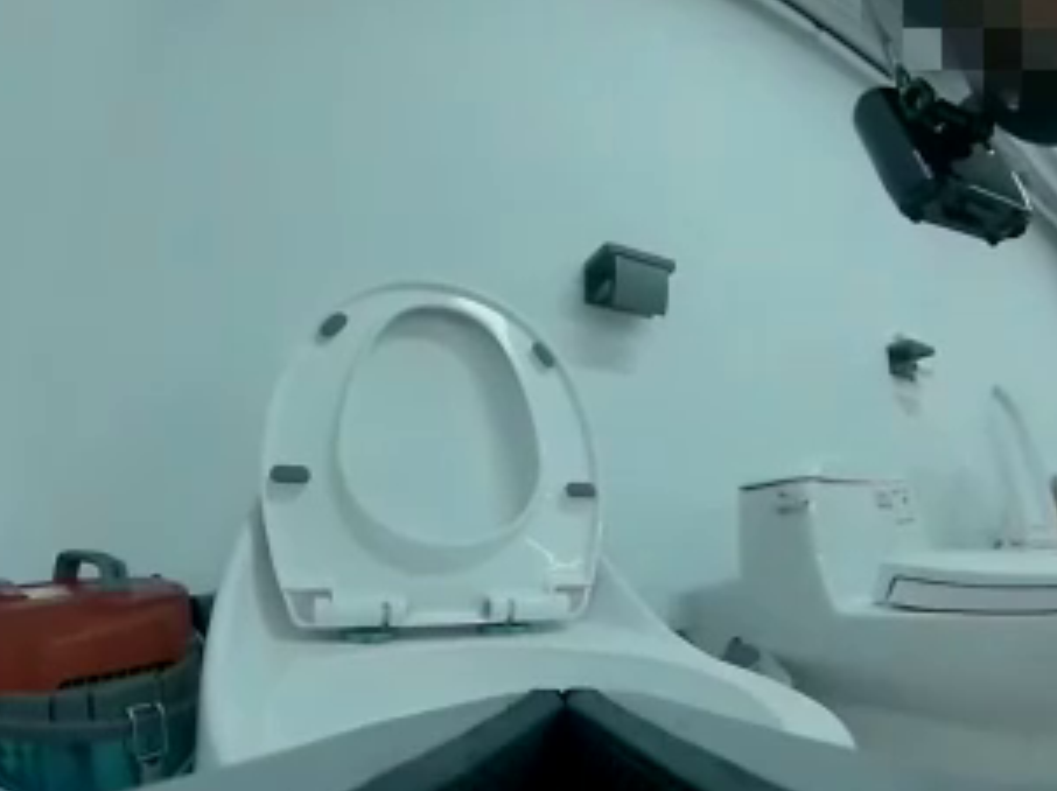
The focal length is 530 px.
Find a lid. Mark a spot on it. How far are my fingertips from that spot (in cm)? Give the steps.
Where the fingertips would meet: pixel (591, 677), depth ≈ 11.0 cm
Lid: pixel (428, 453), depth ≈ 58.2 cm
Forward = object depth - fingertip depth = 58.2 - 11.0 = 47.2 cm
Right of the fingertips ≈ -15.0 cm
Down from the fingertips ≈ -3.3 cm
Total distance = √(forward² + right² + down²) = √(47.2² + (-15.0)² + (-3.3)²) = 49.6 cm
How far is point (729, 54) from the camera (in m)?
1.524
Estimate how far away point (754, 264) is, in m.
1.357
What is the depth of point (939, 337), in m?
1.755
